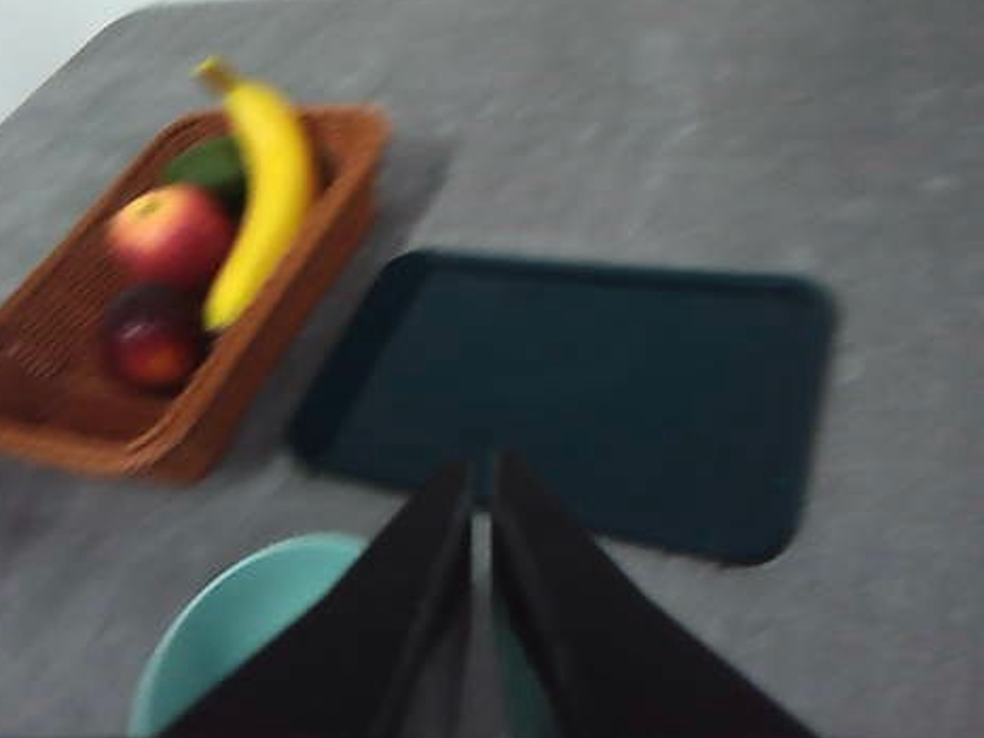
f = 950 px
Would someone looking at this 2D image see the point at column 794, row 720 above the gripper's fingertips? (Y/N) N
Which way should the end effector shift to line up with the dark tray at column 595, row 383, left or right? right
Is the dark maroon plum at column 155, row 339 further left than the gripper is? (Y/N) Y
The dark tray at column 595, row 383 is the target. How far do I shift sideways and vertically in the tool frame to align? right by 6.1cm, down by 16.4cm
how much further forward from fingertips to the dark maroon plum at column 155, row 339 roughly 37.5cm
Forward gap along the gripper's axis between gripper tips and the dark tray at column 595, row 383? roughly 32.3cm
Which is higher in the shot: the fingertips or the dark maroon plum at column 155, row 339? the dark maroon plum at column 155, row 339
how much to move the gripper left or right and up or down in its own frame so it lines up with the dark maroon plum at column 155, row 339 left by 17.8cm, down by 16.4cm
